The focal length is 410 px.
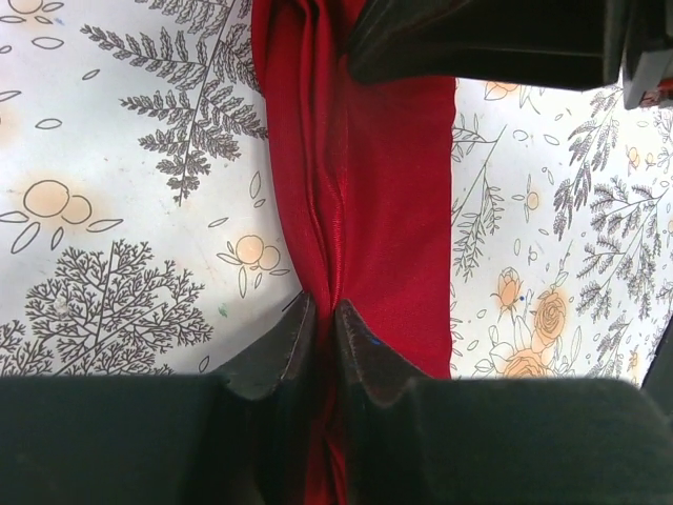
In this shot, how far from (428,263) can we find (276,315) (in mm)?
64

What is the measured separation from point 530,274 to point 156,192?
0.182 m

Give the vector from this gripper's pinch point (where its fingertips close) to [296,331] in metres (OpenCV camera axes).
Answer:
(-0.007, 0.001, -0.044)

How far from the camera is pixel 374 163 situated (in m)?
0.151

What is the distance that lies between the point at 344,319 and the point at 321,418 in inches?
1.54

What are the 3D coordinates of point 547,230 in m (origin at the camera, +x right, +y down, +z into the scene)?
(0.116, -0.013, 0.217)

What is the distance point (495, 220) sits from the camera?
0.197m

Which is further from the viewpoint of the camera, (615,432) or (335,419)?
(335,419)

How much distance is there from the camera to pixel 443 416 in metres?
0.031

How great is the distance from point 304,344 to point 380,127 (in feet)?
0.295

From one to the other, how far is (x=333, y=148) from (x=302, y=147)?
11mm

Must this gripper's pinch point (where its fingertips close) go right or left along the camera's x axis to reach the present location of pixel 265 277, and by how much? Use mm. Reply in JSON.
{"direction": "left", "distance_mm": 21}

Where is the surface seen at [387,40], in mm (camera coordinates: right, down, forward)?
(17, -63, 120)

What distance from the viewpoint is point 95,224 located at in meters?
0.119

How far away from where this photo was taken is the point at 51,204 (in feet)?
0.374

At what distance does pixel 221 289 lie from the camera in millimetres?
138

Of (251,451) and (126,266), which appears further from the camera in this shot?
(126,266)

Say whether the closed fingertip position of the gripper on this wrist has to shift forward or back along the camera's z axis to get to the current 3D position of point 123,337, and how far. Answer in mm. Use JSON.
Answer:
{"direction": "back", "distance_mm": 25}

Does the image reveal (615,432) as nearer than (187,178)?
Yes

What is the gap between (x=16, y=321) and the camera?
0.112 metres

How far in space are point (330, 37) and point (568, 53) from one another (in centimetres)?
7.3

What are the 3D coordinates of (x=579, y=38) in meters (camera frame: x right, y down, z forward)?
(0.059, -0.051, 0.095)

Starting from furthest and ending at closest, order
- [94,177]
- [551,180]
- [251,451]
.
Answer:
1. [551,180]
2. [94,177]
3. [251,451]

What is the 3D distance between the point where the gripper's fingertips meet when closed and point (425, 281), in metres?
0.044

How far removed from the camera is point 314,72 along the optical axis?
13.5 cm

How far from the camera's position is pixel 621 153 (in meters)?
0.245

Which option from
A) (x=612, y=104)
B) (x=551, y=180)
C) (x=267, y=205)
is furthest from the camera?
(x=612, y=104)
